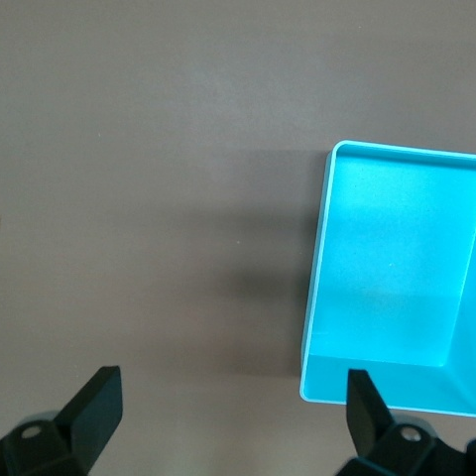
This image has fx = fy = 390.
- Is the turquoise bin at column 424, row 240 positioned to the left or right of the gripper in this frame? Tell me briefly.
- Right, I think.
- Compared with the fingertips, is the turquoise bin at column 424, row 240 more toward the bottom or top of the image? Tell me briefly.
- The turquoise bin at column 424, row 240 is closer to the top edge than the fingertips.
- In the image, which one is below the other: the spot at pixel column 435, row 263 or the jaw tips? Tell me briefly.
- The jaw tips appear below the spot at pixel column 435, row 263 in the image.
